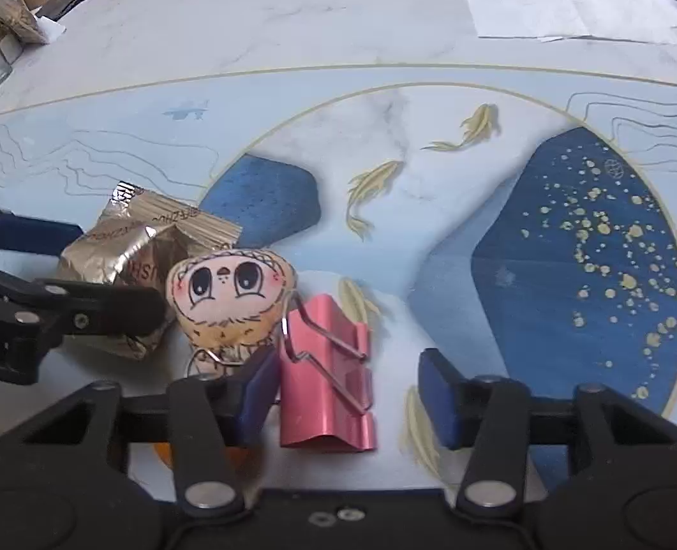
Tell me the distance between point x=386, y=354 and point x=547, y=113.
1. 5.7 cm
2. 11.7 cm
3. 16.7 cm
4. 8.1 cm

3. 16.7 cm

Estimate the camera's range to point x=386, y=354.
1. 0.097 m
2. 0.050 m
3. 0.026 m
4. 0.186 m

4. 0.186 m

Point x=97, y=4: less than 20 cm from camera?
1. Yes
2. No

2. No

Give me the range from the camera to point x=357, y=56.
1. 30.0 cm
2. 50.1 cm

1. 30.0 cm

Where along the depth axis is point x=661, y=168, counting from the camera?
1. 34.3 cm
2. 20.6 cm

2. 20.6 cm

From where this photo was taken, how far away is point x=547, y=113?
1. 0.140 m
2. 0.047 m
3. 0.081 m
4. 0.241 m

4. 0.241 m

